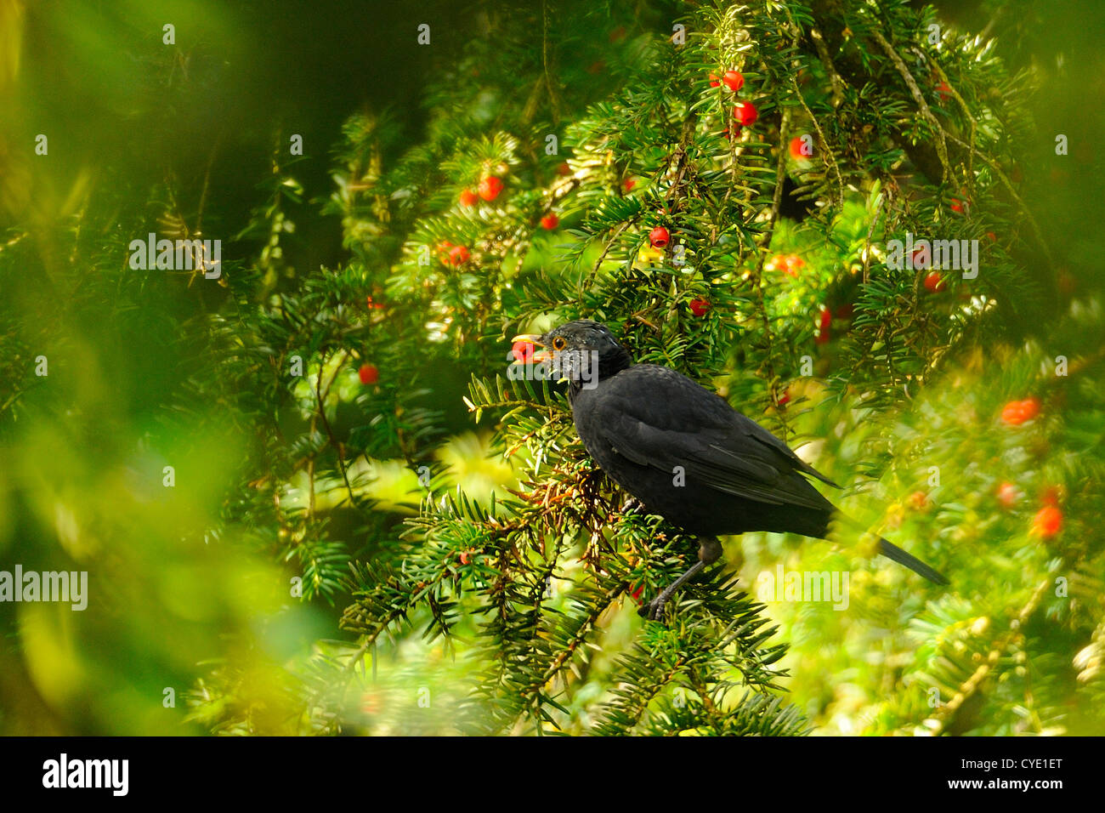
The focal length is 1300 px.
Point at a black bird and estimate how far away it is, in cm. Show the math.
Location: (685, 451)
Endpoints: (516, 338), (947, 581)
Span in pixels = √((947 - 516)² + (581 - 338)²) = 495 px
Real span ≈ 24.0 cm
Distance = focal length · real span / span in pixels = 1300 · 24.0 / 495 = 63.0 cm
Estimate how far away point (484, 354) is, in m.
0.707
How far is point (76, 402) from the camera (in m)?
0.501
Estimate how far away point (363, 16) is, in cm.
66.5
